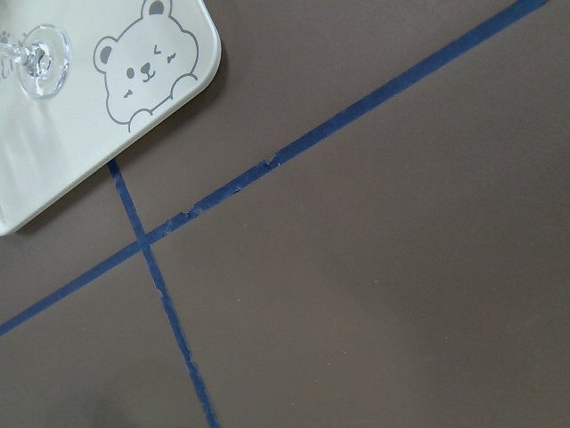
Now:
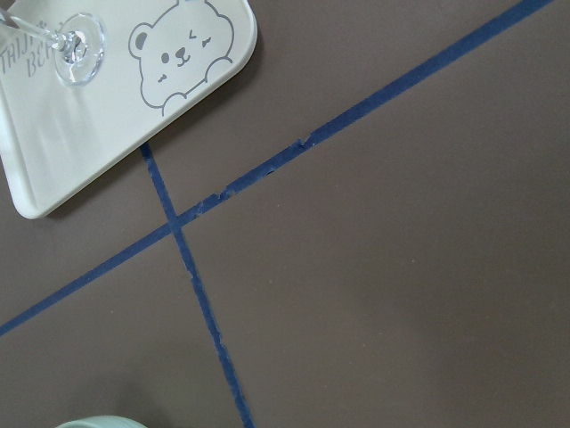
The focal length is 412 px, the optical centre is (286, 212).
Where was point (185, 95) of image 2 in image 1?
[151, 112]
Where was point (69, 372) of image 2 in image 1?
[42, 388]
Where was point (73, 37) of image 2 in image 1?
[36, 51]
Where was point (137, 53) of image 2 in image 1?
[102, 68]
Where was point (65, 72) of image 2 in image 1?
[30, 85]
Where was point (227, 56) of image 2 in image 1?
[192, 73]
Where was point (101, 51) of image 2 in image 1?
[66, 63]
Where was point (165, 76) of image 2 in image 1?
[130, 91]
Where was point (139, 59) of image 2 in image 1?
[104, 73]
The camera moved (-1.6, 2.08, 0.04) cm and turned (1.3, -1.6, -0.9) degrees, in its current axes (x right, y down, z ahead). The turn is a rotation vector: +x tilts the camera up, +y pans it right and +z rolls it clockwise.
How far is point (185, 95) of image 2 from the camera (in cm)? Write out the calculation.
In image 1: (151, 112)
Lens distortion: small
Corrected for the turn = (151, 112) rotated by (-1.3, 1.6, 0.9) degrees = (166, 121)
Parallax in y = 121 - 95 = 26 px
Pixels from centre = 121 - 212 = -91 px
Depth = (focal length * move down - pixels from centre * move ahead) / parallax = (412 * 2.08 - (-91) * 0.04) / 26 = (856.96 - (-3.64)) / 26 = 860.6 / 26 = 33.1 cm
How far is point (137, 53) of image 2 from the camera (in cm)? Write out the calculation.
In image 1: (102, 68)
Lens distortion: small
Corrected for the turn = (102, 68) rotated by (-1.3, 1.6, 0.9) degrees = (119, 77)
Parallax in y = 77 - 53 = 24 px
Pixels from centre = 77 - 212 = -135 px
Depth = (focal length * move down - pixels from centre * move ahead) / parallax = (412 * 2.08 - (-135) * 0.04) / 24 = (856.96 - (-5.4)) / 24 = 862.36 / 24 = 35.9 cm
